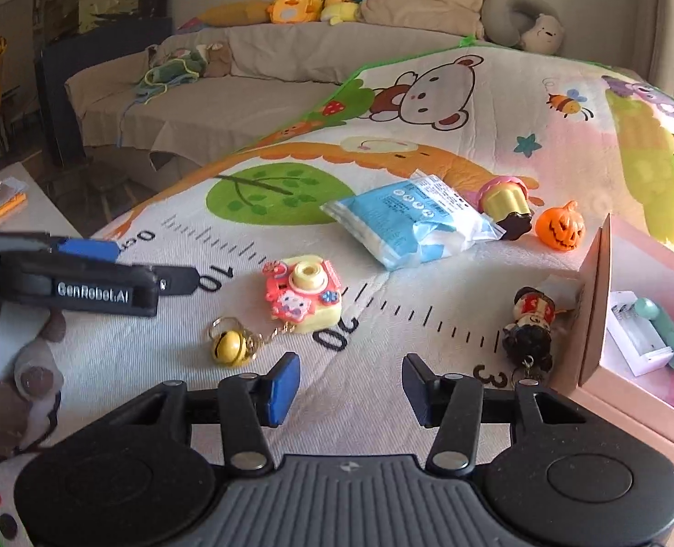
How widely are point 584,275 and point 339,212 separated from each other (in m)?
0.205

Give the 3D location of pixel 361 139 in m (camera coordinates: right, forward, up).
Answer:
(0.037, 0.504, 0.209)

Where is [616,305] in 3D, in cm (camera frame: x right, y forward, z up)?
(23.0, 21.2, -2.6)

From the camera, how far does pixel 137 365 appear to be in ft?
0.589

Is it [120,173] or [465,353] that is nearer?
[465,353]

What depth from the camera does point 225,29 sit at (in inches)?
53.75

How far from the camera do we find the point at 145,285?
0.446 feet

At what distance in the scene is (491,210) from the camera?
11.61 inches

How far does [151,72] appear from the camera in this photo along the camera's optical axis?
3.989 ft

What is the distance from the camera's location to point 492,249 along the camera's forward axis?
0.944 ft

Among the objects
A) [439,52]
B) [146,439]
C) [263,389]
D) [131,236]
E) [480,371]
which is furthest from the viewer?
[439,52]

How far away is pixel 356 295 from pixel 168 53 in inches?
84.14

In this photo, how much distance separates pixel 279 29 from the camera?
1.234 m

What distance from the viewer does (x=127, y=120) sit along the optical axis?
1.119 meters

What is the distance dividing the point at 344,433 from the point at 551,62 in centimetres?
71.8

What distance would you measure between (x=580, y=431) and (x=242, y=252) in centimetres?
25.5

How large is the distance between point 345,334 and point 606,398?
0.506 feet

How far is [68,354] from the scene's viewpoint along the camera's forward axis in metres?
0.176

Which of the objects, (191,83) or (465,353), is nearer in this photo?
(465,353)

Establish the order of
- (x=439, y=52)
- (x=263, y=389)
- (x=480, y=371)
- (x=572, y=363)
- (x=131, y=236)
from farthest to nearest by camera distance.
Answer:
(x=439, y=52)
(x=131, y=236)
(x=480, y=371)
(x=572, y=363)
(x=263, y=389)

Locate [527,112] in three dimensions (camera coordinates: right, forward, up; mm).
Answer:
(310, 454, 268)

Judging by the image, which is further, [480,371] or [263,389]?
[480,371]

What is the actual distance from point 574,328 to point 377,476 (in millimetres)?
189
